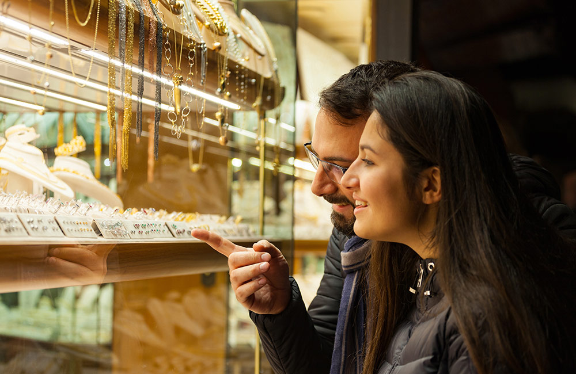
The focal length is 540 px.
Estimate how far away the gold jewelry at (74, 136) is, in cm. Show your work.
Opposite edges: (75, 112), (74, 157)
True span ≈ 8.4 cm
Span in the image = √((75 - 74)² + (157 - 112)²) = 45 px
Distance from the camera = focal length × true span / span in the image = 540 × 8.4 / 45 = 100.8 cm
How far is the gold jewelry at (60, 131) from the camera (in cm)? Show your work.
Opposite edges: (60, 111), (60, 145)
True span ≈ 6.2 cm
Span in the image = 145 - 111 = 34 px
Distance from the camera = focal length × true span / span in the image = 540 × 6.2 / 34 = 98.5 cm
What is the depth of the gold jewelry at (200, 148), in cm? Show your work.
Opposite edges: (196, 139), (196, 172)
True span ≈ 8.0 cm
Span in the image = 172 - 139 = 33 px
Distance from the camera = focal length × true span / span in the image = 540 × 8.0 / 33 = 130.9 cm
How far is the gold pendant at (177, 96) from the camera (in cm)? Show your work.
Opposite edges: (177, 73), (177, 114)
True span ≈ 7.9 cm
Span in the image = 114 - 73 = 41 px
Distance from the camera = focal length × true span / span in the image = 540 × 7.9 / 41 = 104.0 cm
